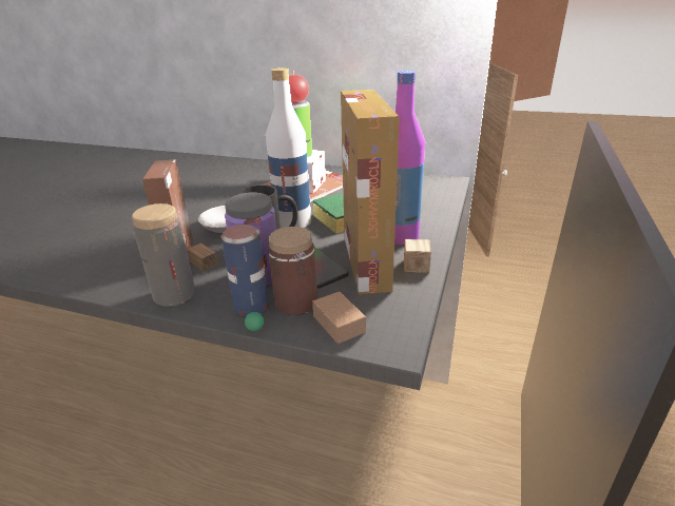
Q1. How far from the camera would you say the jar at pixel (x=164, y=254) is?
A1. 66.1 cm.

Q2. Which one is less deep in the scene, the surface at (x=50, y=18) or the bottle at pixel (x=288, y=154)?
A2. The bottle at pixel (x=288, y=154).

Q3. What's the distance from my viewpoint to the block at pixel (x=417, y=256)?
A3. 75.9 cm.

